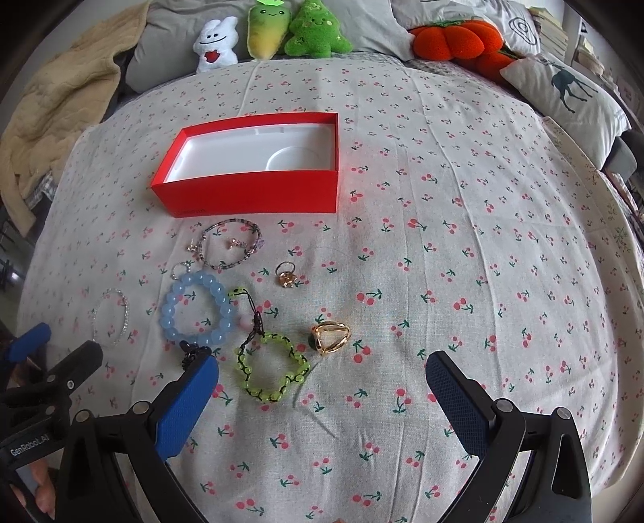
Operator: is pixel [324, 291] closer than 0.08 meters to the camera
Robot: No.
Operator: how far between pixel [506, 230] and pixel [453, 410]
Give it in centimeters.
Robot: Roughly 23.0 centimeters.
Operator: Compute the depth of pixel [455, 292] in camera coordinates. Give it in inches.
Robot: Close to 7.3 inches.
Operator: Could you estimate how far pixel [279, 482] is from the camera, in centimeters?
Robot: 12.2 centimeters from the camera.
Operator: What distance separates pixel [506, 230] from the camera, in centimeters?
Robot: It's 21.3 centimeters away.
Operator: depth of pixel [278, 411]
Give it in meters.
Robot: 0.147 meters or so.
